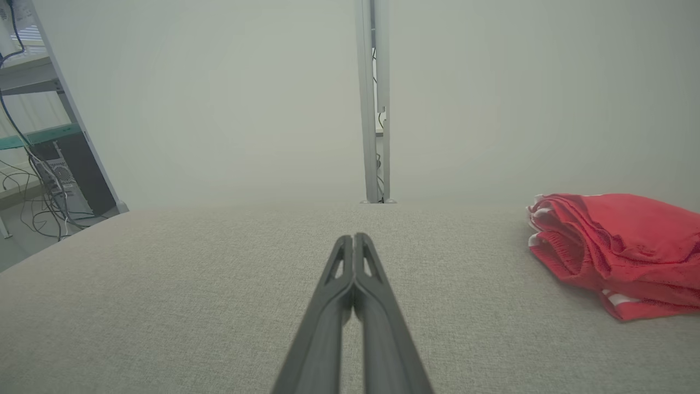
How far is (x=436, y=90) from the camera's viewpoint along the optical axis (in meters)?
0.66

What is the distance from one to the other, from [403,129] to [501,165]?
27.2 centimetres

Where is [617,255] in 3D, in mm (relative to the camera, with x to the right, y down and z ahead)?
(225, 30, 218)

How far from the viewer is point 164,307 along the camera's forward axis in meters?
0.28

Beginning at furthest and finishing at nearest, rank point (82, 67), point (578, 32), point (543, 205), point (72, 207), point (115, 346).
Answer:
point (72, 207), point (82, 67), point (578, 32), point (543, 205), point (115, 346)

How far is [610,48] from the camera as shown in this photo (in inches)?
21.40

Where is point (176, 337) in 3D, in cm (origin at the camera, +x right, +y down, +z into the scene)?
(-16.0, 10.9, 24.6)

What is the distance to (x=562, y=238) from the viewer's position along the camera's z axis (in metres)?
0.28

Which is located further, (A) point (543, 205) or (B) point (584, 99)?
(B) point (584, 99)

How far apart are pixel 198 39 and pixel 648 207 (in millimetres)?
949

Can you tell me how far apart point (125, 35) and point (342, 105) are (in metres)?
0.63

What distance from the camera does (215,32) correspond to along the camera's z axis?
680 millimetres

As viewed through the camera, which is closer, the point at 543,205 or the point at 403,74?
the point at 543,205

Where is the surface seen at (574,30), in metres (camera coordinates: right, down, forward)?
(0.481, -0.405, 0.547)

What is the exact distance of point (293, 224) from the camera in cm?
43.9

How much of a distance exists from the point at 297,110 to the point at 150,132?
0.49m

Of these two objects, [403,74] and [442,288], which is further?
[403,74]

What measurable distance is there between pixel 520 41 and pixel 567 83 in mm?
146

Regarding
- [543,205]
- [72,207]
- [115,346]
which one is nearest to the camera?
[115,346]

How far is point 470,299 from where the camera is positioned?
254 mm

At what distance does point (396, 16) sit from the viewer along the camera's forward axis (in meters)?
0.61

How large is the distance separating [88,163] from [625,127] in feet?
6.83

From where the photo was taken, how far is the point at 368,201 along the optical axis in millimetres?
779
